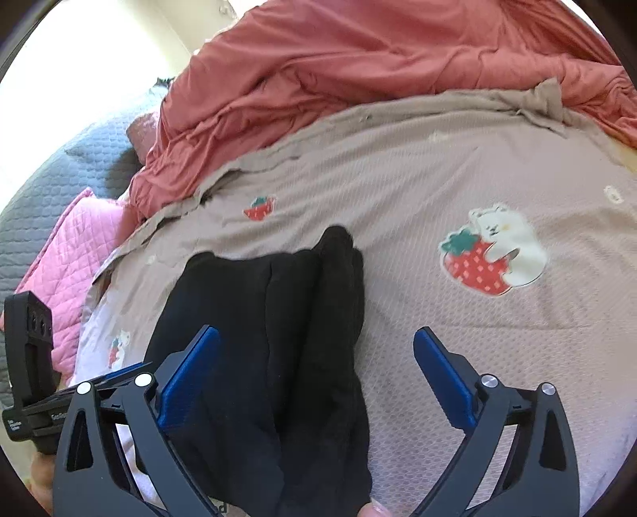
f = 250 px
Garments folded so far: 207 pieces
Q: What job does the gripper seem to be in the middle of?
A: Folding a garment
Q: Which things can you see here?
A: Gripper, black garment, patterned bed cover, reddish-pink bedding, pink quilted fabric, grey-blue quilted fabric, fingertips
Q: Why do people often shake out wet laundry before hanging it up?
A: Shaking it out loosens wrinkles and helps it dry smoother.
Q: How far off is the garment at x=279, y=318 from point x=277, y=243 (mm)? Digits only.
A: 147
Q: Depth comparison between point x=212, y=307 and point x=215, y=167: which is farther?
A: point x=215, y=167
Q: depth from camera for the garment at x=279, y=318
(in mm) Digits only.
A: 159
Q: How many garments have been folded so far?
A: 207 pieces
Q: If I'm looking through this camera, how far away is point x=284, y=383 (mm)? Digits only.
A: 129
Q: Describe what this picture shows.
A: A gripper with blue pads is held over a black garment lying on a bed with a pale, strawberry-decorated cover and reddish-pink bedding.
